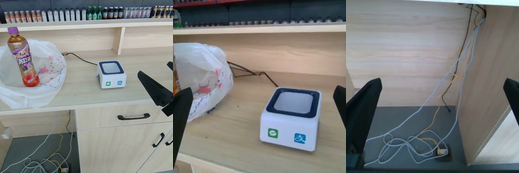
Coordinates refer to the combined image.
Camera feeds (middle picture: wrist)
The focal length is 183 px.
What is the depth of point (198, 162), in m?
0.308
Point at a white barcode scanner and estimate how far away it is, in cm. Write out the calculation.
Pixel: (292, 120)
Opposite edges: (261, 114), (318, 121)
Size in pixels = sqrt((318 - 261)**2 + (121 - 114)**2) = 57 px
True size ~ 9.2 cm
Depth = focal length * true size / size in pixels = 183 * 9.2 / 57 = 29.5 cm
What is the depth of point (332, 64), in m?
0.619
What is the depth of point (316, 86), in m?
0.544
